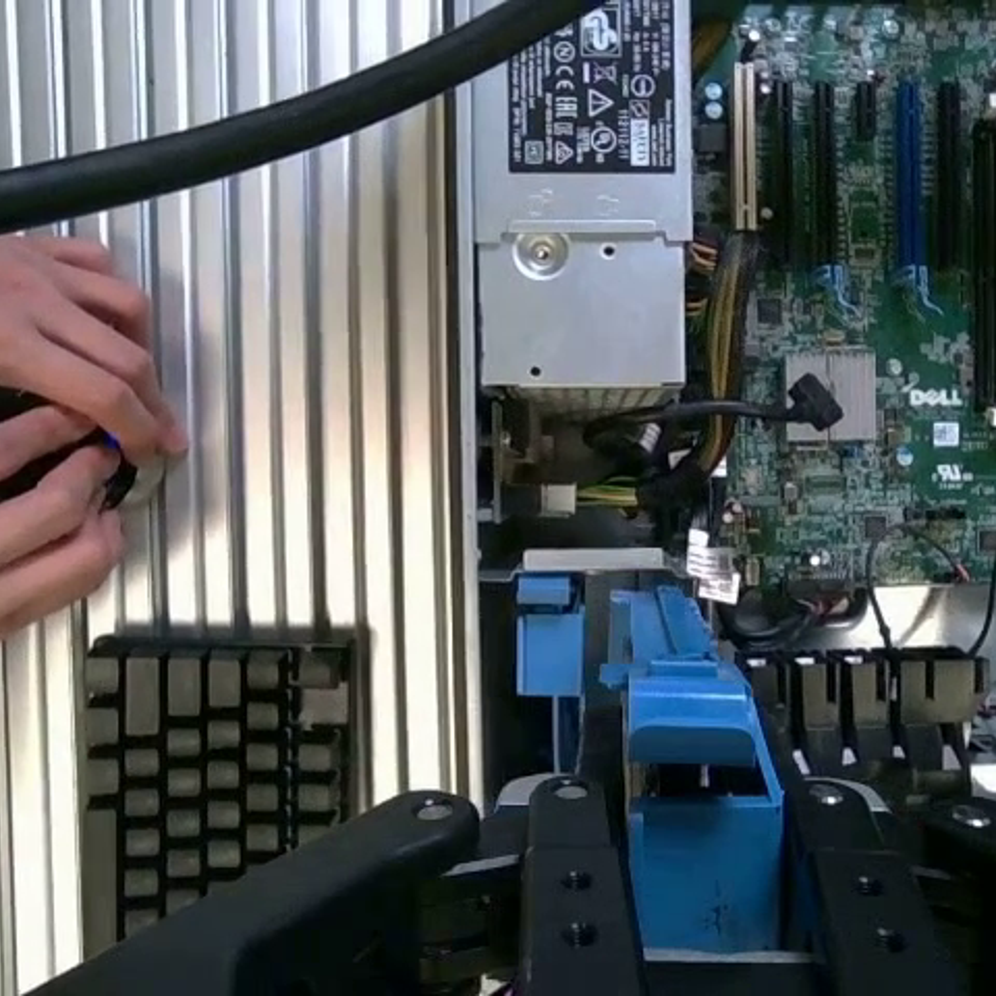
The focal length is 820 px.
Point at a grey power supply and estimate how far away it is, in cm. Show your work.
Position in the image: (584, 123)
Endpoints: (474, 206), (692, 206)
Apparent size = 692 − 474 = 218 px
Physical size ≈ 6.6 cm
Distance = focal length × physical size / apparent size = 820 × 6.6 / 218 = 24.8 cm
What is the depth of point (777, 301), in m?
0.40
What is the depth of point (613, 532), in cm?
33.1
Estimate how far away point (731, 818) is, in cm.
11.0
